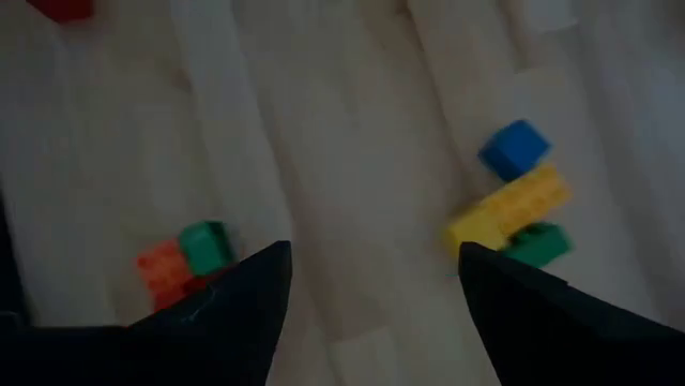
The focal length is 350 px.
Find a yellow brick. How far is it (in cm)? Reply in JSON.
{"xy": [521, 203], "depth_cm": 24.7}
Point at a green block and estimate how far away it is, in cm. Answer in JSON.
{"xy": [203, 239], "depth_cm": 22.4}
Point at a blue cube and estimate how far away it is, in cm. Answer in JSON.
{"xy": [517, 146], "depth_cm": 24.3}
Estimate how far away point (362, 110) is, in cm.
27.0
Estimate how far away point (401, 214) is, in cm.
26.4
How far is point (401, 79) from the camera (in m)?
0.275
